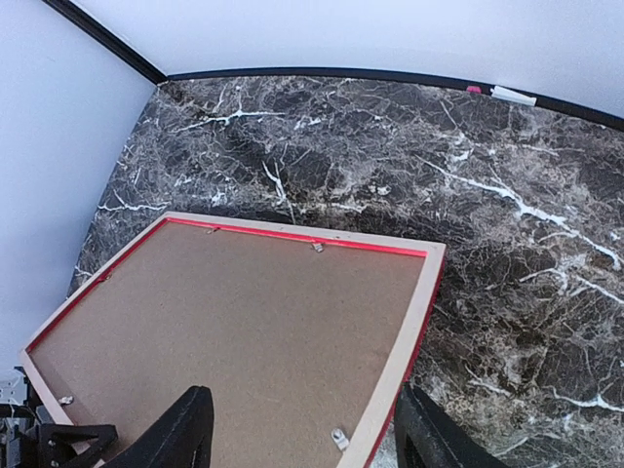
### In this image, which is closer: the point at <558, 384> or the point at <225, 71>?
The point at <558, 384>

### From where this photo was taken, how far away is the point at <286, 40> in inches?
18.9 inches

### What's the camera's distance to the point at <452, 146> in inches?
14.7 inches

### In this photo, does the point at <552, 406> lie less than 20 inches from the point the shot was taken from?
Yes

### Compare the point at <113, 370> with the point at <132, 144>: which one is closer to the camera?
The point at <113, 370>

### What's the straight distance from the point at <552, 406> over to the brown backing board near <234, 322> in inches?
13.2 inches

